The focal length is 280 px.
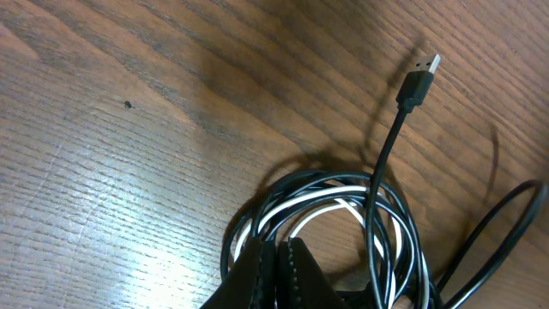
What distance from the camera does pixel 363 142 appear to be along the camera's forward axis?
6.84 inches

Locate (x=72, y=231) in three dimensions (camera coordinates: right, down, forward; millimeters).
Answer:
(-105, 39, 142)

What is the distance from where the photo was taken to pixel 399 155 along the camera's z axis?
0.183 m

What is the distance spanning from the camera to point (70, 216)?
0.460ft

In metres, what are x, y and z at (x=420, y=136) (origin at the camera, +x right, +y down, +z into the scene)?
(0.095, -0.012, 0.184)

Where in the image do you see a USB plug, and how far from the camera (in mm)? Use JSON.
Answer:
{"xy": [420, 79], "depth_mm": 155}

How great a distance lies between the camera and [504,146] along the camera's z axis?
20.5 centimetres

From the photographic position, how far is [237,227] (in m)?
0.163

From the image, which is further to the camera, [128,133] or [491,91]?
[491,91]

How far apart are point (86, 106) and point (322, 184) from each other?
13.0 centimetres

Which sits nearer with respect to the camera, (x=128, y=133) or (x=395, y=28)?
(x=128, y=133)

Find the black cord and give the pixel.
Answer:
(382, 163)

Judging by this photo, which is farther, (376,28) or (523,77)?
(523,77)

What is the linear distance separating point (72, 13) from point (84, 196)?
8.6cm

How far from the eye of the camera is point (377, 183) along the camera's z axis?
0.544 feet

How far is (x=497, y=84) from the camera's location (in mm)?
191

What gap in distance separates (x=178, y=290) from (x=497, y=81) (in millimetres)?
249

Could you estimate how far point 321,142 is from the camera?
0.167 metres
